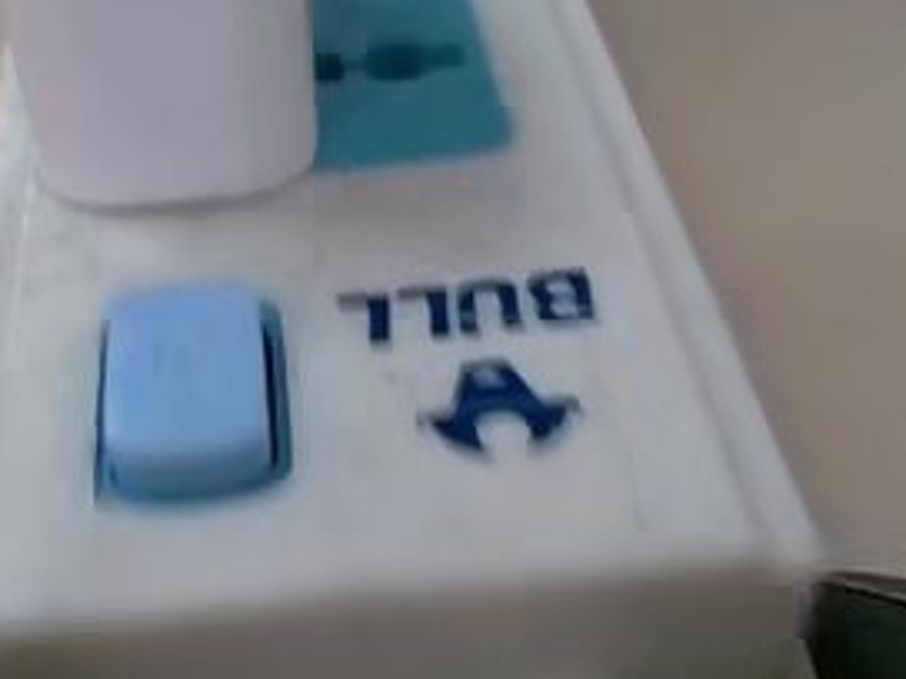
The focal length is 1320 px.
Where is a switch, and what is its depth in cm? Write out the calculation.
Location: (191, 381)
Opposite edges: (100, 395), (276, 390)
Apparent size = √((276 - 100)² + (395 - 390)²) = 176 px
Actual size ≈ 1.2 cm
Depth = focal length × actual size / apparent size = 1320 × 1.2 / 176 = 9.0 cm
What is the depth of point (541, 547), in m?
0.079
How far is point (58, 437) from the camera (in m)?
0.088
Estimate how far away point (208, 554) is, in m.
0.081
